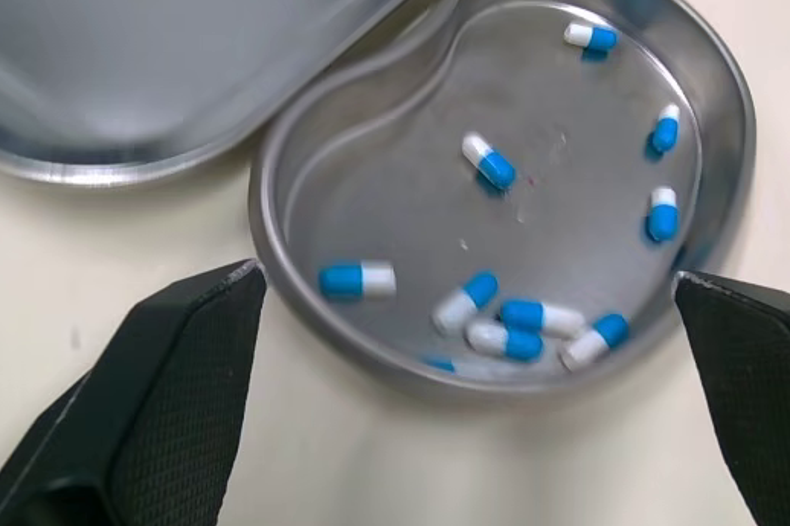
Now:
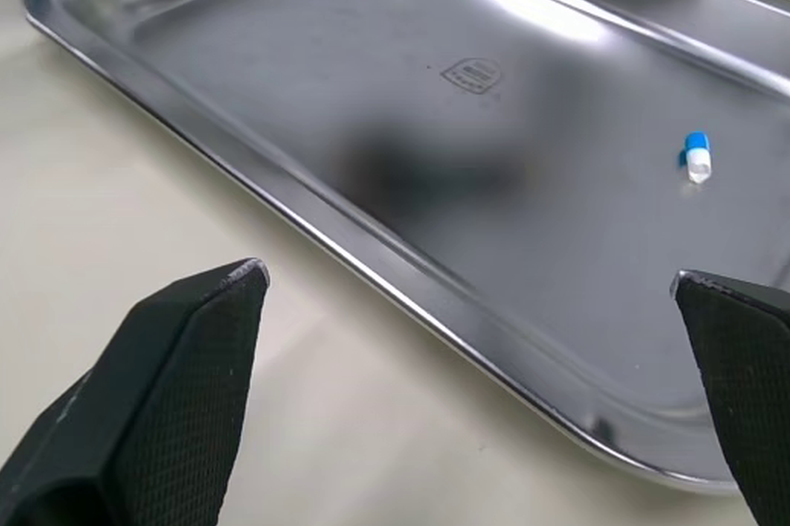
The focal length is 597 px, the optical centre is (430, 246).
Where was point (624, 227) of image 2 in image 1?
[163, 4]
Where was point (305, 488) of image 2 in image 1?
out of view
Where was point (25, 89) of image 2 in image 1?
out of view
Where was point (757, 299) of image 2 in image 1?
on the gripper
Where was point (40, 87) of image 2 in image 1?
out of view
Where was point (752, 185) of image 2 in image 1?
out of view
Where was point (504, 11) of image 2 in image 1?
out of view
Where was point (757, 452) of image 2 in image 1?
on the gripper
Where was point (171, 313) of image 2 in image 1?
on the gripper
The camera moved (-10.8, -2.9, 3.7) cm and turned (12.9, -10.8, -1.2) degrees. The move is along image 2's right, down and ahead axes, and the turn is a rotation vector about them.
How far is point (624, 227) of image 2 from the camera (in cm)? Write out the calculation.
Match in image 1: (163, 4)
Lens distortion: small
Without the rotation = (163, 4) rotated by (-12.9, 10.8, 1.2) degrees = (304, 156)
Shift in x = 304 - 624 = -320 px
Pixels from centre = 304 - 430 = -126 px
Depth = (focal length * move right - pixels from centre * move ahead) / shift = (597 * (-10.8) - (-126) * 3.7) / (-320) = (-6447.6 - (-466.2)) / (-320) = -5981.4 / (-320) = 18.7 cm
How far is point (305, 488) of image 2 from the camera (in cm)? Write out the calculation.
Match in image 1: out of view, so can't triangulate
Depth ~ 13.1 cm
